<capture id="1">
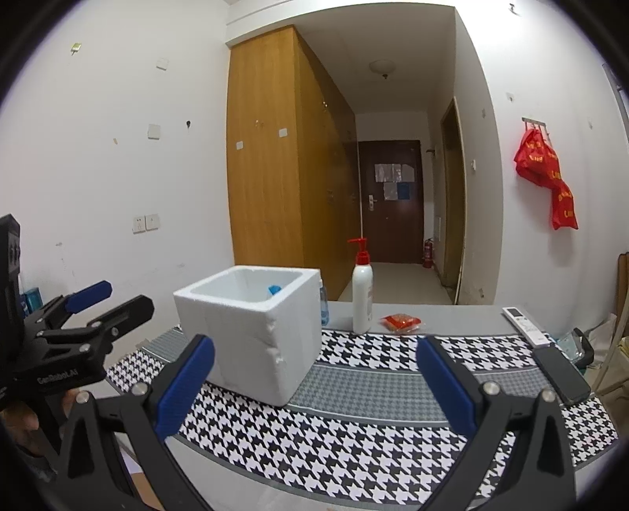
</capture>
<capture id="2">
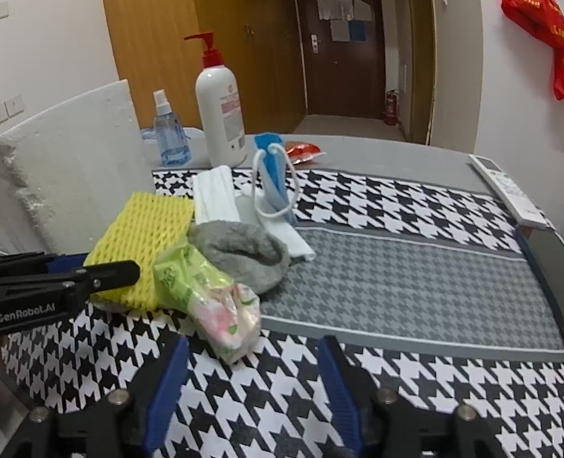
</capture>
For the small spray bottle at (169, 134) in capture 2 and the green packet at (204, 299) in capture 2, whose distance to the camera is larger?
The small spray bottle, it's more distant.
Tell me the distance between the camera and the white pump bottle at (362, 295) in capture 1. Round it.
I'd estimate 0.5 meters.
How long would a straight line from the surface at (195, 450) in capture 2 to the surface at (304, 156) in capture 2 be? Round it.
I'd say 0.3 meters.
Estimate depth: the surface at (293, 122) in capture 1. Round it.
It's about 1.4 meters away.
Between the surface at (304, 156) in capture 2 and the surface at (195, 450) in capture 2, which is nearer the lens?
The surface at (195, 450) in capture 2 is closest.
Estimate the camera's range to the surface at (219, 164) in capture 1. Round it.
1.6 meters.
